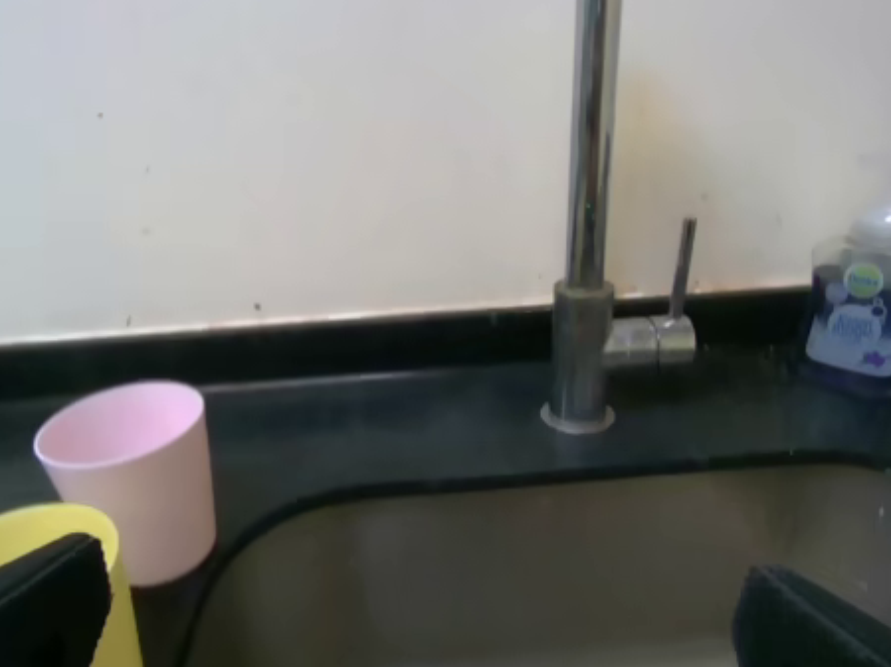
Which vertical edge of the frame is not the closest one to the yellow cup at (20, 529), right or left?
right
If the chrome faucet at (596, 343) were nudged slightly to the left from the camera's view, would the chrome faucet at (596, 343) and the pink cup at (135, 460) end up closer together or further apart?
closer together
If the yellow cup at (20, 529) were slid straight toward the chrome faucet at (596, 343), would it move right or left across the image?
right
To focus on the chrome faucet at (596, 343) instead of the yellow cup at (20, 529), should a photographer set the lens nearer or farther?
farther
